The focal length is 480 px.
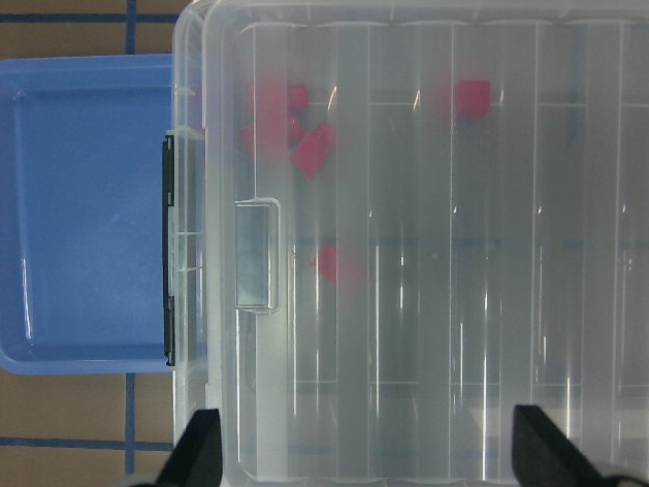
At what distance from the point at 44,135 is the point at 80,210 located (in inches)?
3.60

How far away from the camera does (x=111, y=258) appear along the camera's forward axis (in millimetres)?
532

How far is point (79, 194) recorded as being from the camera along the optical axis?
1.738 feet

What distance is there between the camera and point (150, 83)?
515 millimetres

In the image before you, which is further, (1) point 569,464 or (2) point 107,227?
(2) point 107,227

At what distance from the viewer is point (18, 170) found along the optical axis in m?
0.528

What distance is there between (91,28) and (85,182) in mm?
167

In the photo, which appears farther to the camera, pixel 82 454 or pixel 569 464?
pixel 82 454

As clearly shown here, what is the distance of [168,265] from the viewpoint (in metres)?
0.338

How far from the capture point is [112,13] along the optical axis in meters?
0.522

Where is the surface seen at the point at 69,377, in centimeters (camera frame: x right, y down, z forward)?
(-28.7, 15.0, 53.8)

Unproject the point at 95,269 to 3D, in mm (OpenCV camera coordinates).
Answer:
(-254, 29, 533)

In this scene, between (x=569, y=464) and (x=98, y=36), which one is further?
(x=98, y=36)

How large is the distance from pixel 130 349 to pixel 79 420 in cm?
10.5

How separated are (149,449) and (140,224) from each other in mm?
254

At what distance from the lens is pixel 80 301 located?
1.754 feet

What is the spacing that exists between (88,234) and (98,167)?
75mm

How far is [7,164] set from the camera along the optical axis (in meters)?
0.521

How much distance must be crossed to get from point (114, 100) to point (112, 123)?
0.081 feet

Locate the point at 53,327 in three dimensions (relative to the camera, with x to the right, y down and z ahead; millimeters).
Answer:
(-304, 94, 537)

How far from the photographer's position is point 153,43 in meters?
0.522
